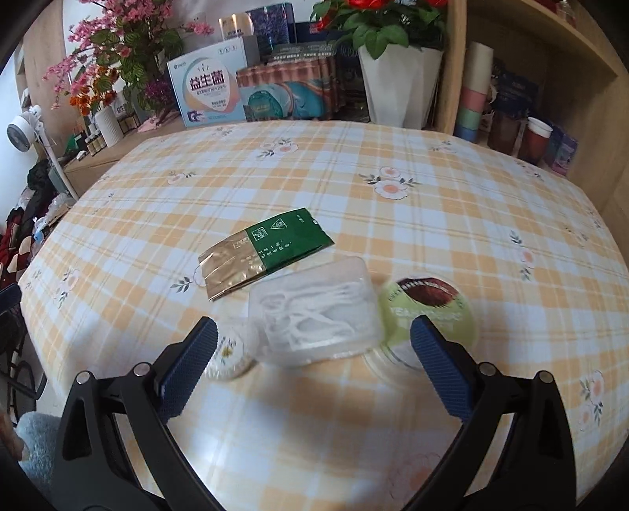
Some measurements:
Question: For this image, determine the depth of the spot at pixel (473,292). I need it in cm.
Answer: Close to 16.6 cm.

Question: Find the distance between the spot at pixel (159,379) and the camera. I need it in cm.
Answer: 6.0 cm.

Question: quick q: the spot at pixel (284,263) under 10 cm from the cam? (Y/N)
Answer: N

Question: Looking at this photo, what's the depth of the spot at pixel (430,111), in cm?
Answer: I'd estimate 41.1 cm.

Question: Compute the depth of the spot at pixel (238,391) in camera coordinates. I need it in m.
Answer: Around 0.132 m.

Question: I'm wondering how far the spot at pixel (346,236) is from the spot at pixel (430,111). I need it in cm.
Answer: It's about 41.1 cm.

